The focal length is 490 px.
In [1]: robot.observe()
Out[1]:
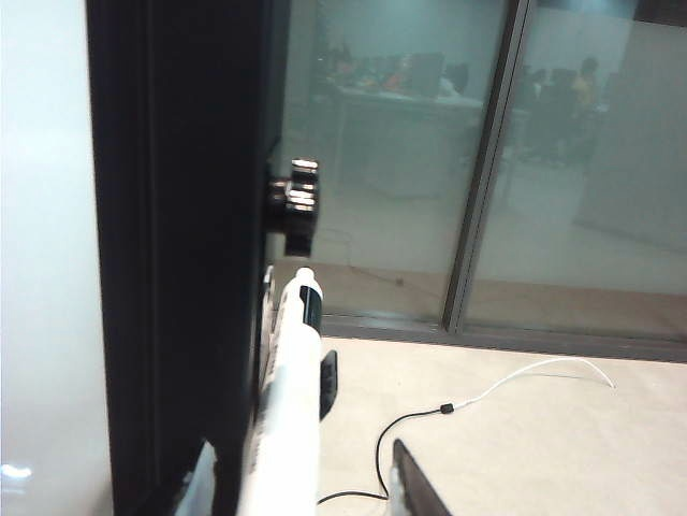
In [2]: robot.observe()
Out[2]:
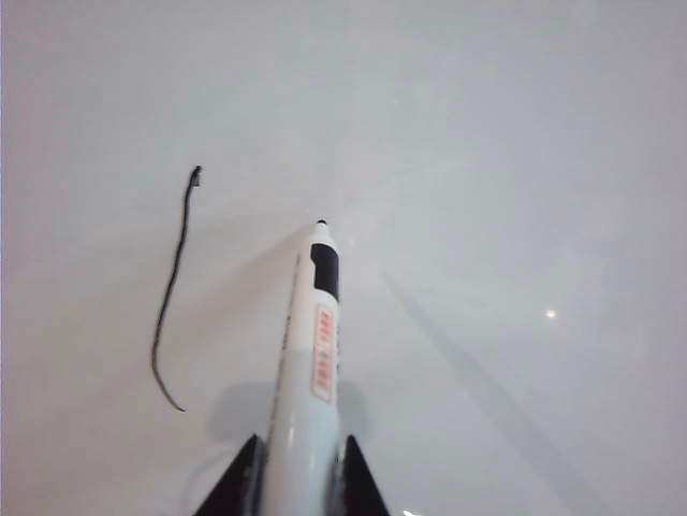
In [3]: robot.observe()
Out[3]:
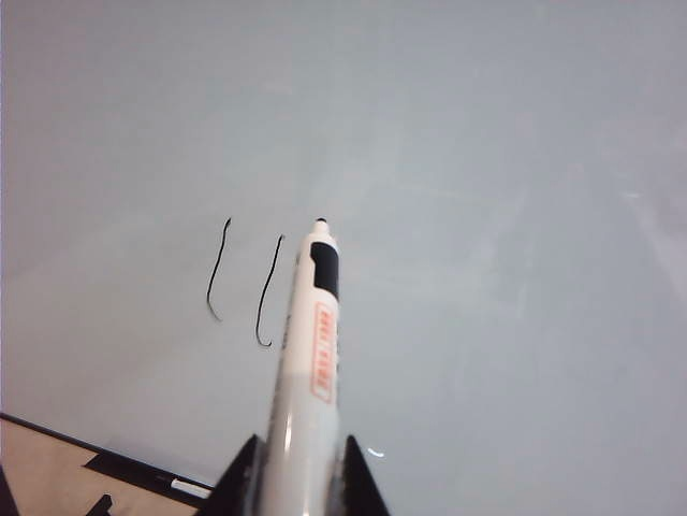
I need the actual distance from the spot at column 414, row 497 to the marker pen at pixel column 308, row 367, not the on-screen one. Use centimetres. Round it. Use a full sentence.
A straight line from the spot at column 414, row 497 to the marker pen at pixel column 308, row 367 would be 63 centimetres long.
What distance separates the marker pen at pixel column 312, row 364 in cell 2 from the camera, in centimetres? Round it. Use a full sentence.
From the lens, the marker pen at pixel column 312, row 364 in cell 2 is about 11 centimetres away.
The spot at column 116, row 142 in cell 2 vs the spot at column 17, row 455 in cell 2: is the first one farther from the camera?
no
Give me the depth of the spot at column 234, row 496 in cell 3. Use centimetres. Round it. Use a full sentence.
The spot at column 234, row 496 in cell 3 sits 8 centimetres from the camera.
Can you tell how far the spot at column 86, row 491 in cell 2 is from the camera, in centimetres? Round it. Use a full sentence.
The camera's distance to the spot at column 86, row 491 in cell 2 comes out to 36 centimetres.
